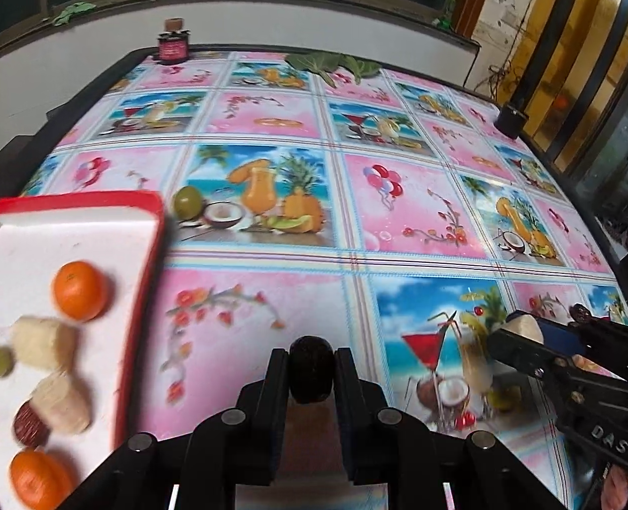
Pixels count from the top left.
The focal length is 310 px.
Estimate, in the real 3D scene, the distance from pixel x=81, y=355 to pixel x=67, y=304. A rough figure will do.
0.03 metres.
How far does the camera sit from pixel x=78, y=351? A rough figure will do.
0.14 metres.
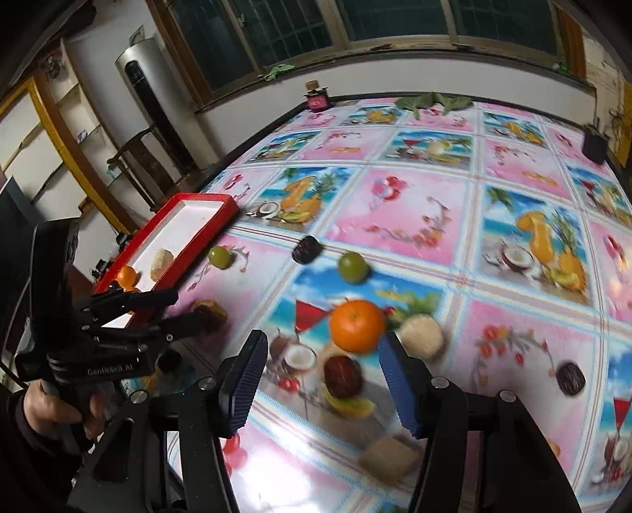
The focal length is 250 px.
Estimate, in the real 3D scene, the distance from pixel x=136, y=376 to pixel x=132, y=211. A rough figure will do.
2.18 metres.
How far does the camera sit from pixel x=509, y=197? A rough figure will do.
0.20 metres.
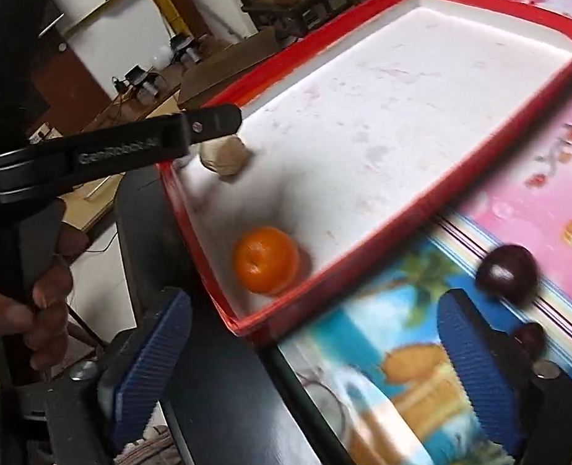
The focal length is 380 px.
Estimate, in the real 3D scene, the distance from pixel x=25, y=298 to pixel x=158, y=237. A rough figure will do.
0.14 metres.
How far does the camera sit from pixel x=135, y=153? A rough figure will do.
0.14 metres.
